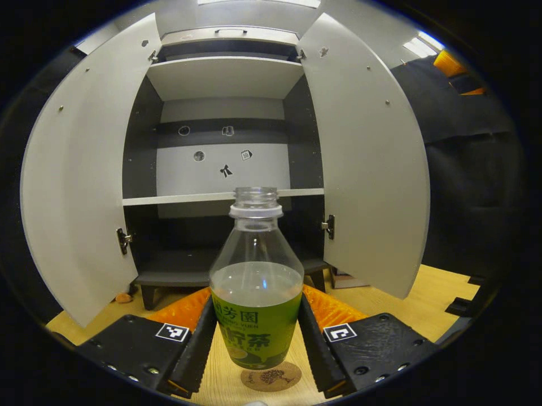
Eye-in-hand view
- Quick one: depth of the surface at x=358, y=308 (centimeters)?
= 34.7
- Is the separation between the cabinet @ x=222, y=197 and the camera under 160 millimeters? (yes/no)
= No
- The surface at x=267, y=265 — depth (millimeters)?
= 97
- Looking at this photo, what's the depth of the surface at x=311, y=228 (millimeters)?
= 478
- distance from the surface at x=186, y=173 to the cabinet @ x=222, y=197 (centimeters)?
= 31.9
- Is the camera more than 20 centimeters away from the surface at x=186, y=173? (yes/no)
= Yes
